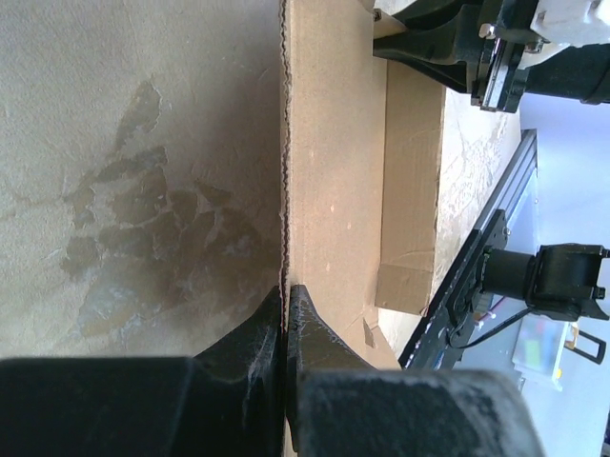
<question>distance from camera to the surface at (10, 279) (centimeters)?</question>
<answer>13.9 centimeters.</answer>
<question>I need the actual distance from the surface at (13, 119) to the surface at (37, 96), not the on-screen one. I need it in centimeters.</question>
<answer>1.2 centimeters.</answer>
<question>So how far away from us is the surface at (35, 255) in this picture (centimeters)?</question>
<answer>14.4 centimeters.</answer>
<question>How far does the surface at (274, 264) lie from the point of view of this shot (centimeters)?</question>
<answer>24.0 centimeters.</answer>
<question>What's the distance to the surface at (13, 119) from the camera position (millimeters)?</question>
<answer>134 millimeters.</answer>
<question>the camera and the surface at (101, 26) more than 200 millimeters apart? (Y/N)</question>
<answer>N.</answer>
